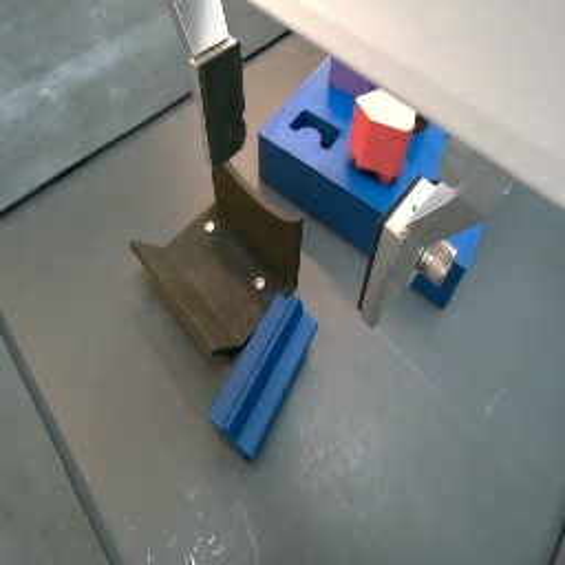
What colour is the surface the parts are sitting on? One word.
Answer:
Gray
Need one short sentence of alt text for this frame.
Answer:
A gripper hovers over a dark angled fixture, a loose blue grooved piece and a blue block holding a red peg.
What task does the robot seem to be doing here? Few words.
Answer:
inserting shaped pegs into a block
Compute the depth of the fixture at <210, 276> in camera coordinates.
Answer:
34 centimeters.
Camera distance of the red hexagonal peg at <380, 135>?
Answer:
31 centimeters.
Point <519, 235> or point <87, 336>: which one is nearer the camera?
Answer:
Point <87, 336>.
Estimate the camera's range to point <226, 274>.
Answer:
34 centimeters.
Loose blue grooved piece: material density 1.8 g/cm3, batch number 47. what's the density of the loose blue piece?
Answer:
1.8 g/cm3
